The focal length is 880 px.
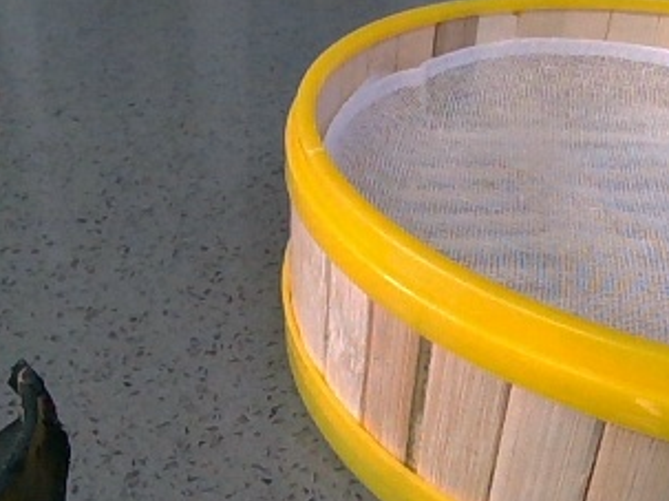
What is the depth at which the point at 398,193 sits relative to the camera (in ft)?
0.878

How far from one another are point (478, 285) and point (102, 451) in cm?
10.6

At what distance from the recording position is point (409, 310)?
0.171 meters

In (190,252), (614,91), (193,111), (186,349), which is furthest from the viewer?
(193,111)

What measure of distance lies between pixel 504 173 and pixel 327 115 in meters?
0.067

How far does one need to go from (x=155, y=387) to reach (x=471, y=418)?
9.7cm

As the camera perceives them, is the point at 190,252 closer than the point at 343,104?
No

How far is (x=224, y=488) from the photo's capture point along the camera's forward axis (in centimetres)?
20.5

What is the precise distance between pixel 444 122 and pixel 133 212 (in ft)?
0.373

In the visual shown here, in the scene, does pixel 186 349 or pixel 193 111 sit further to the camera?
pixel 193 111

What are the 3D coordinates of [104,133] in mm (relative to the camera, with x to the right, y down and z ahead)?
(-95, -48, 366)

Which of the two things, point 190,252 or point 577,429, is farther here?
point 190,252

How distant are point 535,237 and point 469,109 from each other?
0.078 meters

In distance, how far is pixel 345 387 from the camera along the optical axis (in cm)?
20.5

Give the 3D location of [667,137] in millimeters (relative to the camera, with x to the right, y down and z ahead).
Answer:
(119, -40, 312)

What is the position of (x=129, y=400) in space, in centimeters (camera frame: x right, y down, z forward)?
(-5.3, 3.9, 23.0)

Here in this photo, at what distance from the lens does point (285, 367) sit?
0.243m

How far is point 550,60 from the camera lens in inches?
12.83

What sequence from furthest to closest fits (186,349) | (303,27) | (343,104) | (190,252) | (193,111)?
(303,27) → (193,111) → (190,252) → (343,104) → (186,349)

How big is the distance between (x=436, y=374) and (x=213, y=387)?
8.1 centimetres

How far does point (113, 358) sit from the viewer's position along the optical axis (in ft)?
0.798

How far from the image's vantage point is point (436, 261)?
170 mm

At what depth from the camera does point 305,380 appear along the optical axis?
22.4 cm
